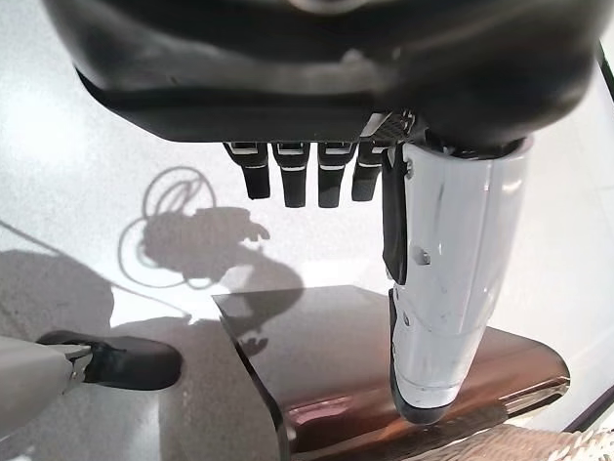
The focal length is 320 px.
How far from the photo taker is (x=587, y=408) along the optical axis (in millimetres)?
879

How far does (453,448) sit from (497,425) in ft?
0.19

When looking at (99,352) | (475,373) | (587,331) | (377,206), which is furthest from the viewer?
(587,331)

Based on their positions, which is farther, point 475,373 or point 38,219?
point 38,219

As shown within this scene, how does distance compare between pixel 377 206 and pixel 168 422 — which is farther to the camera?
pixel 377 206

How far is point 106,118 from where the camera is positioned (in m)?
0.48

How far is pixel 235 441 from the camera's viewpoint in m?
0.49

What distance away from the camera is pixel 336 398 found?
190mm

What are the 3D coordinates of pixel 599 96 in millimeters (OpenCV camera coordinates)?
(1118, -513, 1164)

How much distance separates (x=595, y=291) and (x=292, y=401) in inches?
47.40

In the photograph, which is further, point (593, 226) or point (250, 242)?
point (593, 226)

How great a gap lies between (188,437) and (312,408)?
1.287 ft

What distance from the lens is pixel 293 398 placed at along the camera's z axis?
188 millimetres

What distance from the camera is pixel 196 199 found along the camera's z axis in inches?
20.11

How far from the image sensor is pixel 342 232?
24.05 inches

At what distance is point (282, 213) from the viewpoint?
1.858 feet

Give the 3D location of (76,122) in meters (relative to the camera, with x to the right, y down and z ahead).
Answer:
(-0.330, -0.155, 0.461)

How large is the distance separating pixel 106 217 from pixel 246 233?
200 millimetres

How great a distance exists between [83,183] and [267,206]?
0.27 meters

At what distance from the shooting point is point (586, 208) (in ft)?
3.31

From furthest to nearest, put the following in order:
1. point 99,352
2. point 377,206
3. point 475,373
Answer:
point 377,206 > point 99,352 > point 475,373

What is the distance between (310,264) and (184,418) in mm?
301

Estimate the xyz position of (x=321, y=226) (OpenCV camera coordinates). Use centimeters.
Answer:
(2.8, -0.8, 59.5)
